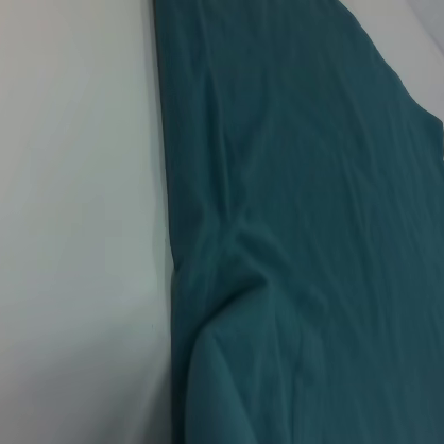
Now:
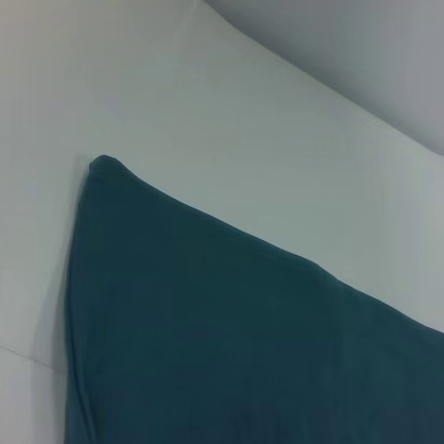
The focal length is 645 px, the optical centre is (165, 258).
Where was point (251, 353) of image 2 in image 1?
[248, 14]
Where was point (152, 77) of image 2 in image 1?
out of view
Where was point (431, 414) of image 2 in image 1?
[345, 105]
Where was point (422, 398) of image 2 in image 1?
[340, 93]
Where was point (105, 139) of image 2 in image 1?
out of view
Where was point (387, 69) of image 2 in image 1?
out of view
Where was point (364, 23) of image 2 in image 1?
out of view
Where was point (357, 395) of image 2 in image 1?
[306, 73]
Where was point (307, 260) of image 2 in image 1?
out of view
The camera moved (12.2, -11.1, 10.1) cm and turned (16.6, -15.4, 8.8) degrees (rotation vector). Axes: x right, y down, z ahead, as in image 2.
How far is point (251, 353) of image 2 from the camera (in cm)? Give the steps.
Same point in image 1: (248, 14)
Lens distortion: small
Corrected for the turn = (248, 14) rotated by (-16.6, 15.4, -8.8) degrees = (398, 180)
Parallax in y = 180 - 353 = -173 px
Pixels from centre = 180 - 258 = -78 px
Depth = (focal length * move down - pixels from centre * move ahead) / parallax = (645 * (-11.1) - (-78) * 10.1) / (-173) = (-7159.5 - (-787.8)) / (-173) = -6371.7 / (-173) = 36.8 cm
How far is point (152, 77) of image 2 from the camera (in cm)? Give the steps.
Same point in image 1: out of view, so can't triangulate
Estimated depth: about 55.2 cm
